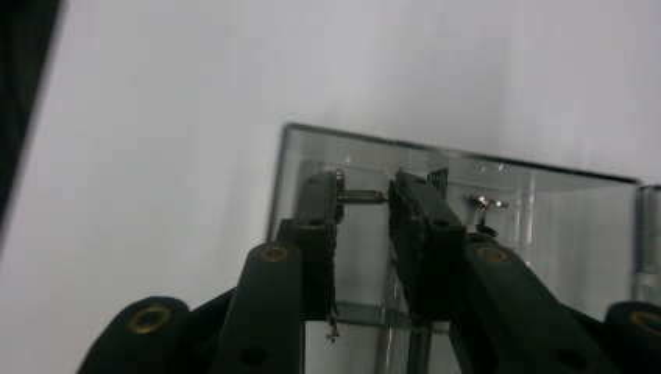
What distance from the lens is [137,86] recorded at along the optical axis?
0.486 feet

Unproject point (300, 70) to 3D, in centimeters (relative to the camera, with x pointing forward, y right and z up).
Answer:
(15.7, -1.4, 5.4)

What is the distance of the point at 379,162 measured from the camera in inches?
5.89

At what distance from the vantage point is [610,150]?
17.0 centimetres

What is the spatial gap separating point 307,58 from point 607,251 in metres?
0.171

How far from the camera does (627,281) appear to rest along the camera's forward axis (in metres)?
0.162

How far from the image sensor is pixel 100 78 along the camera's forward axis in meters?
0.147

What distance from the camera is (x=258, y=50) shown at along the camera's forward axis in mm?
156

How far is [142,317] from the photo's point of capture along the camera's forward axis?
0.058m

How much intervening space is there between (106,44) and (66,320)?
0.387 ft

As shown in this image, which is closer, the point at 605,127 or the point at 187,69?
the point at 187,69

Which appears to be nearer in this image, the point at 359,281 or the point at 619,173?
the point at 359,281

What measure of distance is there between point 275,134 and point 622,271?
178 millimetres

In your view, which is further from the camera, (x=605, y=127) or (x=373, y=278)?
(x=605, y=127)

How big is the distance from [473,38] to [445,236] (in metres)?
0.135

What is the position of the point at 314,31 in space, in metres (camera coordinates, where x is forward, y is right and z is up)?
(0.159, -0.007, 0.073)

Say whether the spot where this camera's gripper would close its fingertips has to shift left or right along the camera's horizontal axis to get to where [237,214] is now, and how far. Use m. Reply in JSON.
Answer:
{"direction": "left", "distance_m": 0.049}

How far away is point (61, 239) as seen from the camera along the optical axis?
0.138 metres

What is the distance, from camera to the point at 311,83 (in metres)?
0.157

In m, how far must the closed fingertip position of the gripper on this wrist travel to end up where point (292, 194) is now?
0.045

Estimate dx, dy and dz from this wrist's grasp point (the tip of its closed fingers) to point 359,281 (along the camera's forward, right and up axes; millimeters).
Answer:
(36, 4, -35)

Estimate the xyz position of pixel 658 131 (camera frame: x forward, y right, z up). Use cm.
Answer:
(17.6, 17.2, 2.9)

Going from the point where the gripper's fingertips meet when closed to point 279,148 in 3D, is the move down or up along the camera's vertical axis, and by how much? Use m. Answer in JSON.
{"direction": "up", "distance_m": 0.023}

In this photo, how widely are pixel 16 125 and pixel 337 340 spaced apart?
0.194 meters
